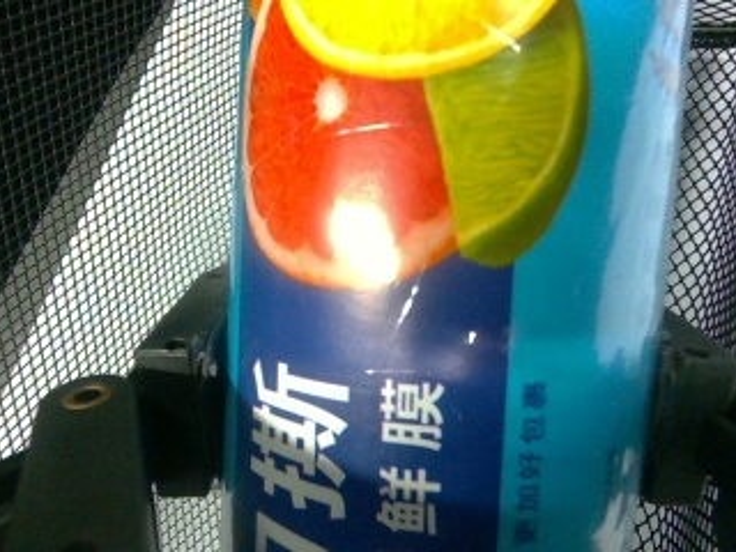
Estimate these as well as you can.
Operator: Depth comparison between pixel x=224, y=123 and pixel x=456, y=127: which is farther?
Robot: pixel x=224, y=123
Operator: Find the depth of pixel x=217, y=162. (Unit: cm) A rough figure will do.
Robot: around 21 centimetres
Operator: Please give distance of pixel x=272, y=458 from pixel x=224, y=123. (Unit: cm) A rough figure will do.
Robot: around 19 centimetres
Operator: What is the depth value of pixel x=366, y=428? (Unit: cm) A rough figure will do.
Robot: around 5 centimetres
